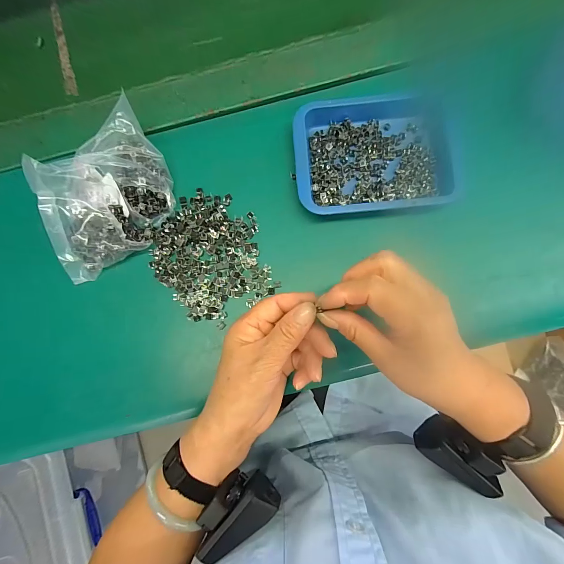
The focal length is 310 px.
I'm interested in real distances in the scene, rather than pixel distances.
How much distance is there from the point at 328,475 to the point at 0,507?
0.790m

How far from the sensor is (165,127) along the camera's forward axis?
0.336 meters

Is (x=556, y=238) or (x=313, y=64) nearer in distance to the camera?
(x=556, y=238)

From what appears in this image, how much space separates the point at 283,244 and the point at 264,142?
4.44 inches

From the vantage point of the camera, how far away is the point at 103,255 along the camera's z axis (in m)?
0.302

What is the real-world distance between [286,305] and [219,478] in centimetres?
14.7

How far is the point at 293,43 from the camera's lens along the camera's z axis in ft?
1.168

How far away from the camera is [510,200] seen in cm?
32.0

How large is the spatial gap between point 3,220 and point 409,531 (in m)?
0.738

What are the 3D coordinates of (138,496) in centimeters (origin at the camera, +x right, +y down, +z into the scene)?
(-12.1, 18.1, 24.8)

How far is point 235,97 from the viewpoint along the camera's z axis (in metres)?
0.339

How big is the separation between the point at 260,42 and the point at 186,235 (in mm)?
248

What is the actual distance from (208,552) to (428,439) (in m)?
0.194

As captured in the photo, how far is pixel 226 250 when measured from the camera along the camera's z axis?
31.1 cm

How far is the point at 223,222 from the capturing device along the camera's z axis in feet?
1.028

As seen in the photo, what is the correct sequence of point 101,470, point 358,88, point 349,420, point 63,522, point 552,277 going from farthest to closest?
1. point 101,470
2. point 63,522
3. point 349,420
4. point 358,88
5. point 552,277

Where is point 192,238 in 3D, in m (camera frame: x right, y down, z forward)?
(-0.092, -0.044, 0.313)

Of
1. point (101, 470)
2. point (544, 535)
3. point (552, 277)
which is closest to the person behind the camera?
point (544, 535)

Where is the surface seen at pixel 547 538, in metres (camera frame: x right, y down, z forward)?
(0.175, 0.170, 0.196)

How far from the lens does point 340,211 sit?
30.1 centimetres

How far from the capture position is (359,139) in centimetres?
32.5

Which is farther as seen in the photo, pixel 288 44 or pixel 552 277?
pixel 288 44

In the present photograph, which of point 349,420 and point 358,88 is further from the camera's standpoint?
point 349,420
